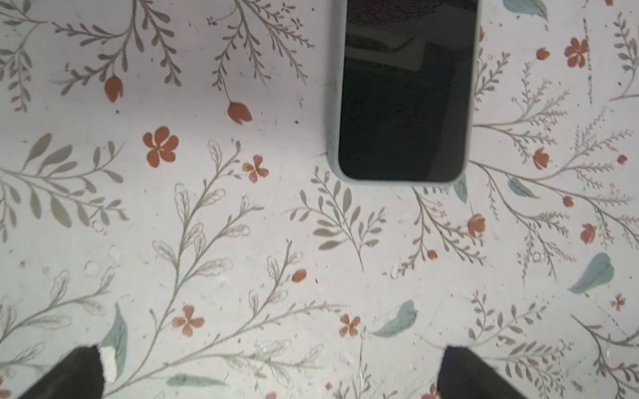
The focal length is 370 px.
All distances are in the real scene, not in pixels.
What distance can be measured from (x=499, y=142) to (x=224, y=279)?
167 mm

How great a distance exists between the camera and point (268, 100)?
0.173 m

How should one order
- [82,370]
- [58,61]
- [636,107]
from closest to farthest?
[82,370] → [58,61] → [636,107]

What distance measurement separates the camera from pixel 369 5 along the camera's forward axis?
17.0 cm

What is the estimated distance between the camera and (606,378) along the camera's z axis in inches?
10.58

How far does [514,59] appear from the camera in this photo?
214mm

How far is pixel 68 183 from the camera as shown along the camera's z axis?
0.490ft

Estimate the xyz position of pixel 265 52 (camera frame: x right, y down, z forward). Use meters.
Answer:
(-0.027, -0.066, 0.169)

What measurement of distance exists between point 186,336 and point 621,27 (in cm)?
29.5

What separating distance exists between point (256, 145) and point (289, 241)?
49 mm

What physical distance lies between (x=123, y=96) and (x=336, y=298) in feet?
0.461

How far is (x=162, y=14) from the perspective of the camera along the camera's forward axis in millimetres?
151

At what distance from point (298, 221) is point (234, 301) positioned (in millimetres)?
48

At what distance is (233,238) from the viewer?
0.177 metres

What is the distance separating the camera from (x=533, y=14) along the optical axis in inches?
8.40

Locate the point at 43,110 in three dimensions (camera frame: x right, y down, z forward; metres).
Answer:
(-0.120, -0.036, 0.141)

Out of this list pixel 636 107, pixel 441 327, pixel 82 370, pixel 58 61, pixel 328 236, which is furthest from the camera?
pixel 636 107

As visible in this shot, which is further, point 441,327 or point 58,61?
point 441,327

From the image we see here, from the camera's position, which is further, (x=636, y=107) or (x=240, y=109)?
(x=636, y=107)

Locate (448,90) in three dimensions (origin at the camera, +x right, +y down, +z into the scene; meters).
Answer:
(0.064, -0.053, 0.191)

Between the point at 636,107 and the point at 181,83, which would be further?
the point at 636,107

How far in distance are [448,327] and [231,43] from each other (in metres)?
0.186

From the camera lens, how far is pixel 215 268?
177 millimetres
